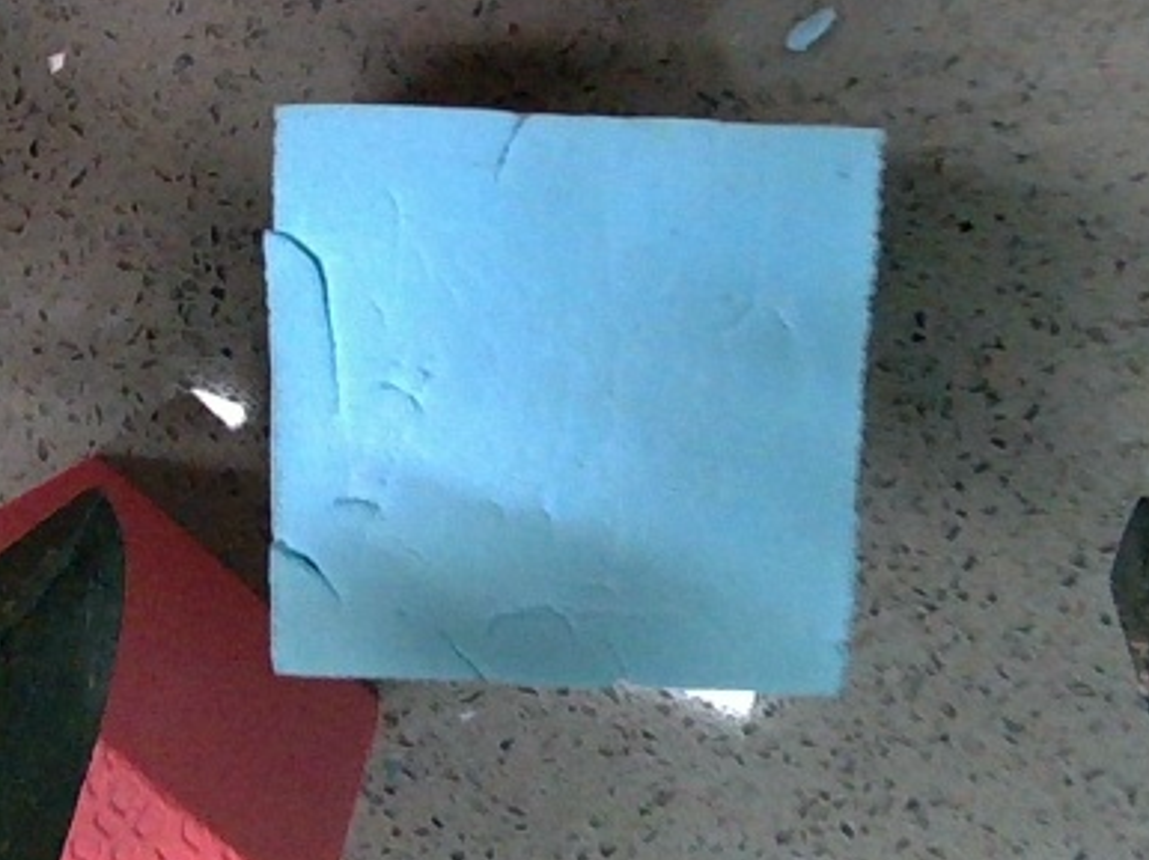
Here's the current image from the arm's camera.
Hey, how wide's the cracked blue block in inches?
2.3 in.
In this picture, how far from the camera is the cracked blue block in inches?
4.6 in.
